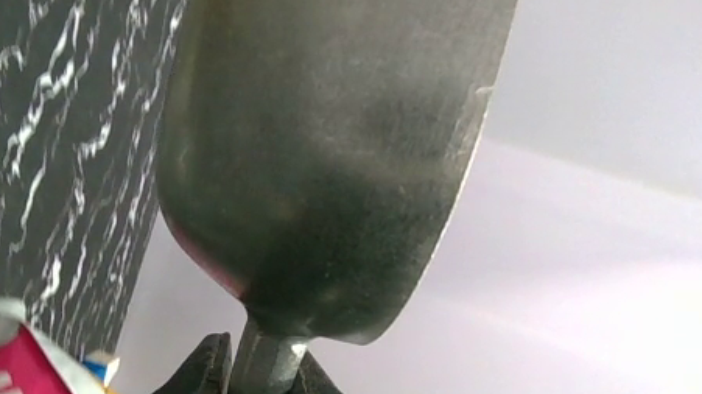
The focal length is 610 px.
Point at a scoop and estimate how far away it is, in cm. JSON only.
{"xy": [346, 25], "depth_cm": 8.6}
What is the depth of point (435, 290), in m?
0.850
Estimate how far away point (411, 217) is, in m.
0.093
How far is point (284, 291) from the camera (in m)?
0.100
